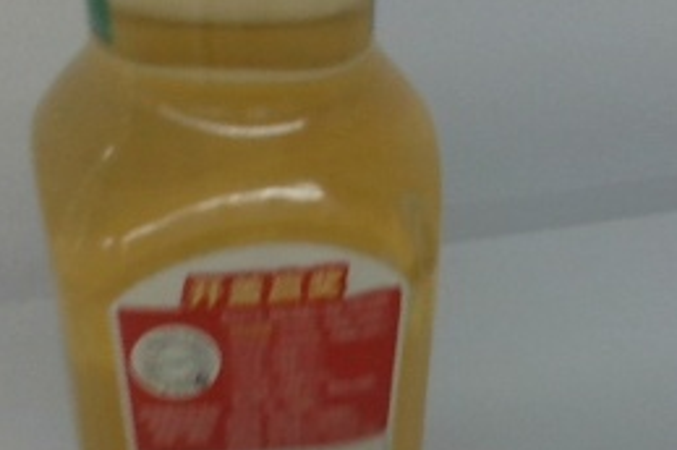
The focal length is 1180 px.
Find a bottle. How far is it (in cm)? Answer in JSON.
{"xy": [239, 147], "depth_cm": 16.4}
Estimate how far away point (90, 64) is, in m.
0.18
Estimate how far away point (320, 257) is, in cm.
16.9
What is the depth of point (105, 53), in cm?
17.2
